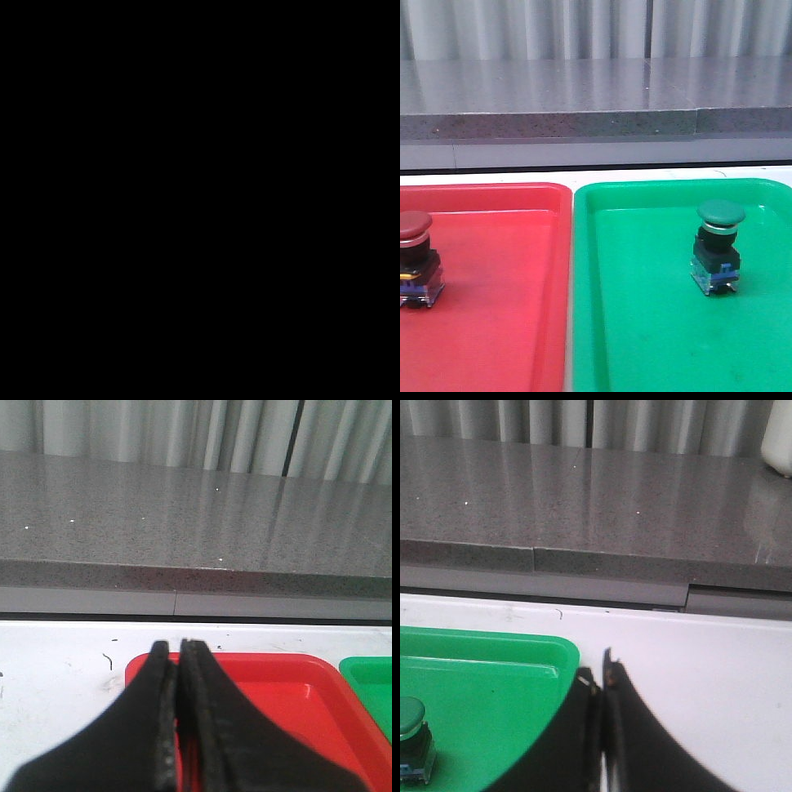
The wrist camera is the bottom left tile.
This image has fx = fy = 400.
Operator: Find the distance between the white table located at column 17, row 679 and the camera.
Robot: About 46.8cm.
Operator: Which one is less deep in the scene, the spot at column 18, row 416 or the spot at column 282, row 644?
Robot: The spot at column 282, row 644, it seems.
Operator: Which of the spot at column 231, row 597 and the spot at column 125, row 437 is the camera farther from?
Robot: The spot at column 125, row 437 sits farther back.
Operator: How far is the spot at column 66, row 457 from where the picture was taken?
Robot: The spot at column 66, row 457 sits about 101.6cm away.
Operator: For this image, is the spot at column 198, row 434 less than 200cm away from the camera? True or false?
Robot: True.
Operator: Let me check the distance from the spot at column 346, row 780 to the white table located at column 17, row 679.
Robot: That's roughly 47.2cm.
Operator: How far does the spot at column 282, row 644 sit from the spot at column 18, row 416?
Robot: About 84.4cm, straight-line.
